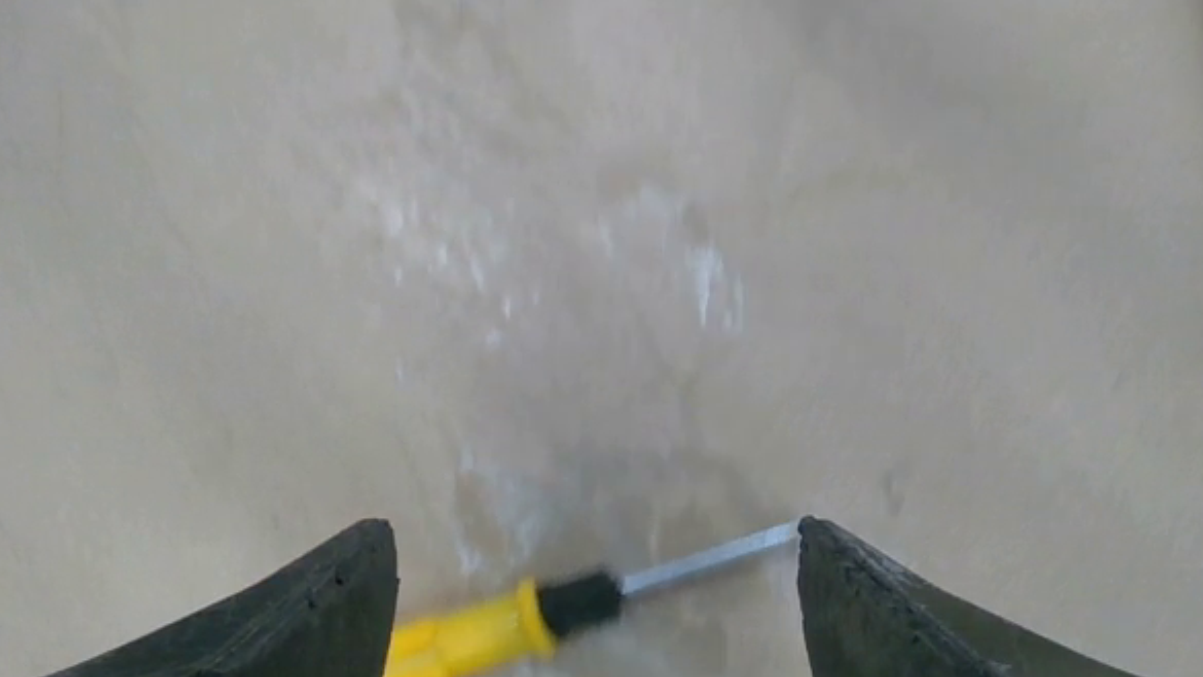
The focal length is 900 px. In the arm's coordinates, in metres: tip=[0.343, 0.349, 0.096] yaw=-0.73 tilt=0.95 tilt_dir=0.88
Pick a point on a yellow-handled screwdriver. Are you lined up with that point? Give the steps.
Yellow-handled screwdriver: pixel (449, 647)
Spot straight below the gripper: (619, 527)
Error right in the image ~ -0.039 m
Error up in the image ~ -0.027 m
Image right, in the arm's axes = (cos(yaw), sin(yaw)) = (cos(-0.73), sin(-0.73)) = (0.745, -0.667)
Image up, in the arm's axes = (-sin(yaw), cos(yaw)) = (0.667, 0.745)
Move = error right * image right + error up * image up = -0.039 * (0.745, -0.667) + (-0.027) * (0.667, 0.745) = (-0.047, 0.006) m
Target = tip + move = (0.343, 0.349) + (-0.047, 0.006) = (0.296, 0.355) m
Length of the move = sqrt((-0.047)**2 + 0.006**2) = 0.047 m
Lined up (within 0.02 m)? 0.047 >= 0.02, so no
